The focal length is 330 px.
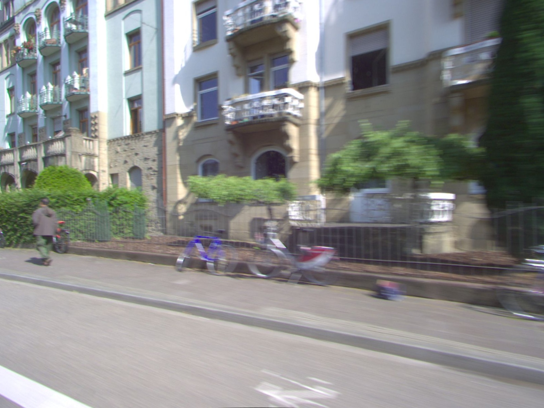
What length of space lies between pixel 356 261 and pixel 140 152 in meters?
14.5

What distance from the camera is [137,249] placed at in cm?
925

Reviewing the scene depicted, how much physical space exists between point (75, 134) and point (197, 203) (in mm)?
8114

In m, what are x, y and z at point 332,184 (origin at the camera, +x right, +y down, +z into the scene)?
(1.26, -0.40, 7.10)

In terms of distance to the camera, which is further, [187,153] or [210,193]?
[187,153]

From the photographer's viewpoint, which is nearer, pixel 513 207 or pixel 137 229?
pixel 513 207

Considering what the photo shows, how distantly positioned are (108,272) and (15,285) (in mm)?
1778

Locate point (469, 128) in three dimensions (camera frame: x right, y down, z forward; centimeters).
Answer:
(571, -211, 995)

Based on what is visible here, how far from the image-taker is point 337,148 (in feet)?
40.5

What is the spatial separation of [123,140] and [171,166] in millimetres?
4381

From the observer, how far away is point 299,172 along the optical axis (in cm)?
1265

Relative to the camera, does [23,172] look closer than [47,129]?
Yes

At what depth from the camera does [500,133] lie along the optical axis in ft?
17.3

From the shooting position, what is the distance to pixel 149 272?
296 inches

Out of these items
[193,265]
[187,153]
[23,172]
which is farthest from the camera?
[23,172]

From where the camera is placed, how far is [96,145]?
61.2ft

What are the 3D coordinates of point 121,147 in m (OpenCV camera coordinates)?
(-8.51, -3.09, 18.56)

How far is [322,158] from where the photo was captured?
492 inches

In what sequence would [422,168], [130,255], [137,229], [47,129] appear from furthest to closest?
[47,129], [137,229], [130,255], [422,168]

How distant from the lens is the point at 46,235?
27.5 ft

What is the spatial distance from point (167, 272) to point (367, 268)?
169 inches

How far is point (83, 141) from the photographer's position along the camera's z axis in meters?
18.0

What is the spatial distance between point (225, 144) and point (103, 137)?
867 cm
